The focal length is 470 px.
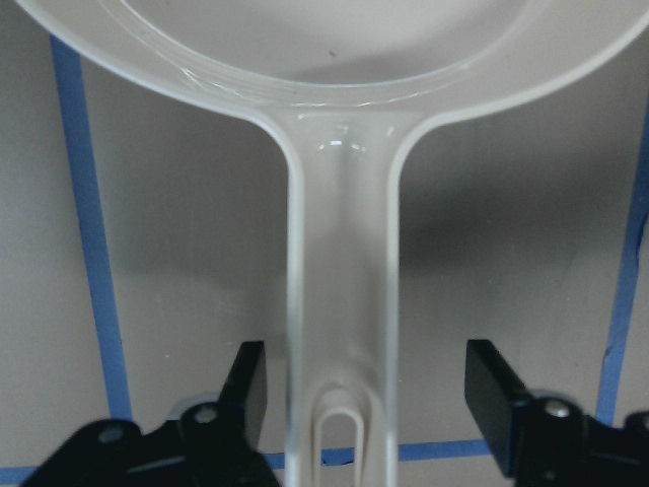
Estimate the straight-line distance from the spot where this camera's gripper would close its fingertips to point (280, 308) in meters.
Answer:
0.064

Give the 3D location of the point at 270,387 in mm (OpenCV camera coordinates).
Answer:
(-29, 68, 222)

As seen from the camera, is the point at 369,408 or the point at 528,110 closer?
the point at 369,408

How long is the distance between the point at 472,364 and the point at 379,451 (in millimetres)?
39

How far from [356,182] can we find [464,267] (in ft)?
0.302

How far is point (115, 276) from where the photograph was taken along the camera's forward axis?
0.203m

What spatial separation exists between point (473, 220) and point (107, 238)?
15.6 cm

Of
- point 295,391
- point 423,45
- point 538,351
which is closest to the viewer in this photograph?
point 295,391

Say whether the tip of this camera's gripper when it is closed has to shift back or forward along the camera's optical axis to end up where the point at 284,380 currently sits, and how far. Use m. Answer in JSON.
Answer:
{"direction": "forward", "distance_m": 0.063}

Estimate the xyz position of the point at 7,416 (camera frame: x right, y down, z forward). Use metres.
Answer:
(-0.149, 0.080, 0.216)

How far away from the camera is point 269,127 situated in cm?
13.2

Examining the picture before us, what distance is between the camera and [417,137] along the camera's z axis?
13.6 centimetres

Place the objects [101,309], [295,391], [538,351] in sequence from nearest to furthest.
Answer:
[295,391]
[101,309]
[538,351]

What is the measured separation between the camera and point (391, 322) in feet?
0.472

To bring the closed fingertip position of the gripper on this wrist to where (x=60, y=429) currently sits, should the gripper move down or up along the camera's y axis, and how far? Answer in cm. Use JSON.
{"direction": "down", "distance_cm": 4.9}

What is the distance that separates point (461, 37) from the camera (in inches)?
7.18

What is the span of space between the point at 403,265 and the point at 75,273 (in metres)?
0.141

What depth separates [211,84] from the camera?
0.176m

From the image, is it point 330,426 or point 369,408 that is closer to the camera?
point 369,408

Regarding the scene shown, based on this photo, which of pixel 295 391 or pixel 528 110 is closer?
pixel 295 391

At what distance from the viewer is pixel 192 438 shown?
0.313 ft

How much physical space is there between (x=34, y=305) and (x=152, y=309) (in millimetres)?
50

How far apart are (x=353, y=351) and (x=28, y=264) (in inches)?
5.78

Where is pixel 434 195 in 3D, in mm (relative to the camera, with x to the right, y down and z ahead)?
(44, -20, 204)

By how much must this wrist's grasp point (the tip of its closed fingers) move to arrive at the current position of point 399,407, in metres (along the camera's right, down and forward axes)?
(0.021, 0.041, 0.071)

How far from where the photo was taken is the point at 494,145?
20.0 centimetres

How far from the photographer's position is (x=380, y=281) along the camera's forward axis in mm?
143
